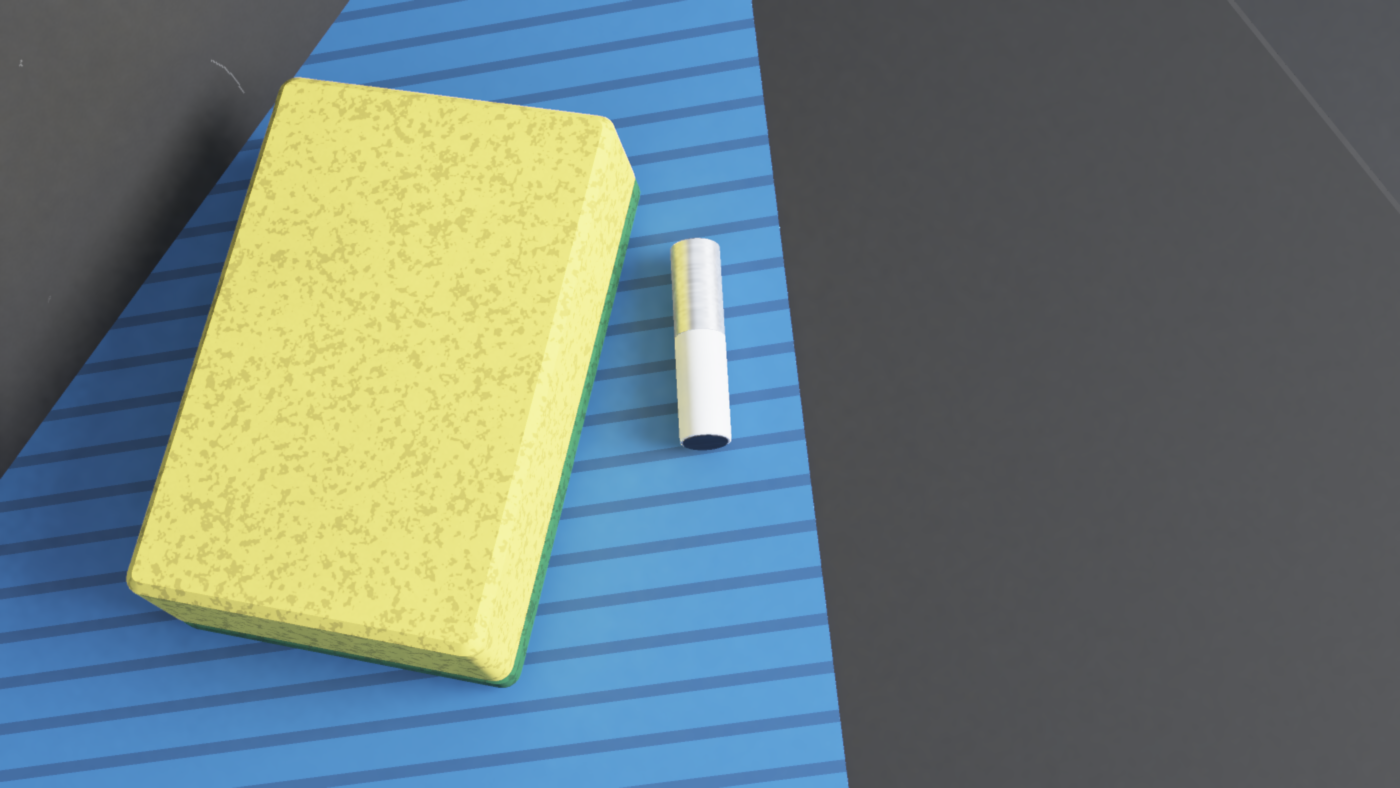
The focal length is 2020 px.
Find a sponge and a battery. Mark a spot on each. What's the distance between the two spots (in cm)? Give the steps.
Sponge: at (393, 380), depth: about 40.0 cm
Battery: at (700, 344), depth: about 41.6 cm
Gap across the image: about 6.1 cm
Depth gap = 41.6 - 40.0 = 1.6 cm
Straight-line distance = sqrt(gap across the image^2 + depth gap^2) = sqrt(6.1^2 + 1.6^2) = 6.3 cm
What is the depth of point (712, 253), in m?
0.425
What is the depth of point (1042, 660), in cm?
39.4
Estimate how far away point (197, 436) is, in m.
0.403
